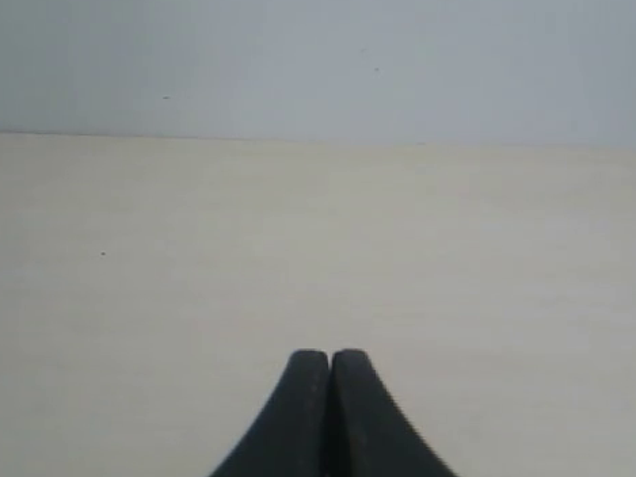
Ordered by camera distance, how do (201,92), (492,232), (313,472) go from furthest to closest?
(201,92), (492,232), (313,472)

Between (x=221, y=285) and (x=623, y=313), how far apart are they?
27.3cm

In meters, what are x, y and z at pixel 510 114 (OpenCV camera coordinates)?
(0.189, -0.122, 0.652)

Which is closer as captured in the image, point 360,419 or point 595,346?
point 360,419

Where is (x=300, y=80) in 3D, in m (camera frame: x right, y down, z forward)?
(-0.017, -0.149, 0.624)

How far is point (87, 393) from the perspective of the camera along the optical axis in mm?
372

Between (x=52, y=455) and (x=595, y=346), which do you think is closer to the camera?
(x=52, y=455)

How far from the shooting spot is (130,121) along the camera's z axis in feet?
2.110

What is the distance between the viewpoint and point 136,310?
432mm

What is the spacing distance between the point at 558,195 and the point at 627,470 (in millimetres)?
298

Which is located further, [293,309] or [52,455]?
[293,309]

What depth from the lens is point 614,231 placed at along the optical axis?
0.546 meters

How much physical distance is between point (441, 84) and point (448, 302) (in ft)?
0.854

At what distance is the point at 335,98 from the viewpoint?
0.636 m

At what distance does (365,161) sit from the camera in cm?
63.2

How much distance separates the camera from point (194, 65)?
61.2cm

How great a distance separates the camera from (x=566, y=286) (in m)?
0.477

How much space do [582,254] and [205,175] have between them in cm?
32.0

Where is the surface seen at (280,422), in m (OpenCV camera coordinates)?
(-0.005, 0.024, 0.090)

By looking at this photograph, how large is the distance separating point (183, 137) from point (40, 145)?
131 millimetres

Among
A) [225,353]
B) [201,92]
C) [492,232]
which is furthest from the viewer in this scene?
[201,92]

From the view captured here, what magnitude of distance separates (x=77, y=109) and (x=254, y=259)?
0.271 m

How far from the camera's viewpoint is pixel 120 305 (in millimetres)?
436
